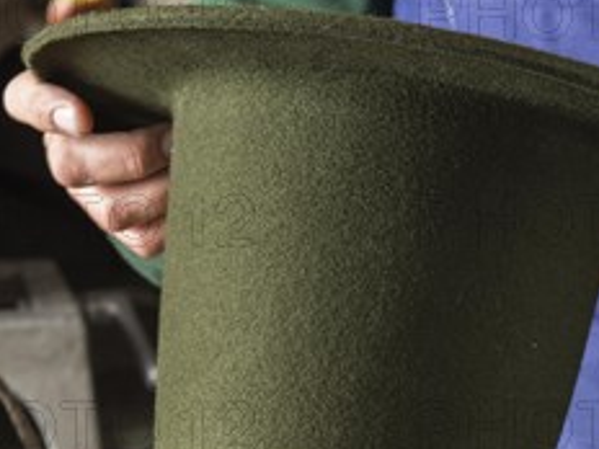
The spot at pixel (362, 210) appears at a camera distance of 121 cm.
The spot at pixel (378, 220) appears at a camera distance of 121 cm.
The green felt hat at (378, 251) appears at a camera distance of 121 cm.
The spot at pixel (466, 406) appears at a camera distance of 123 cm.
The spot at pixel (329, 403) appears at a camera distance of 121 cm.
